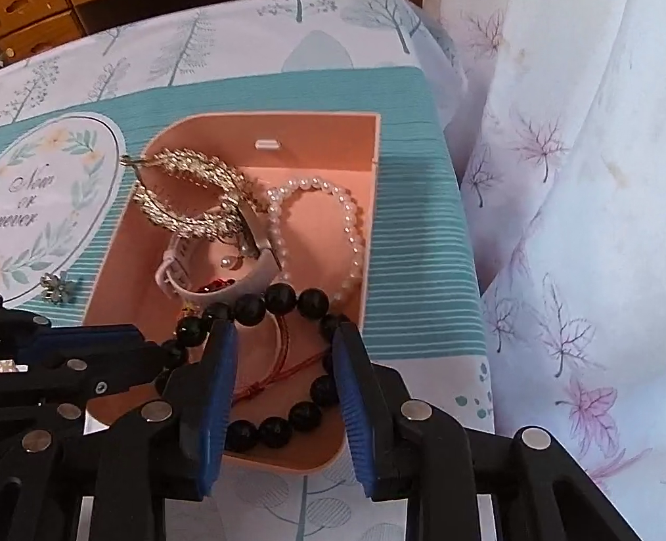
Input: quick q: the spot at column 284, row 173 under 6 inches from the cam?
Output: Nope.
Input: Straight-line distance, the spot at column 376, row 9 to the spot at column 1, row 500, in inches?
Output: 18.8 inches.
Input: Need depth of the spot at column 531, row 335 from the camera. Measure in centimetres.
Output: 36.6 centimetres.
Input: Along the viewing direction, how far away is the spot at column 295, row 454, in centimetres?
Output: 17.2 centimetres.
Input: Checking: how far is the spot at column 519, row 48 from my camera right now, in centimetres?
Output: 34.7 centimetres.
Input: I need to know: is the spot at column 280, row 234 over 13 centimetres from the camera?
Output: Yep.
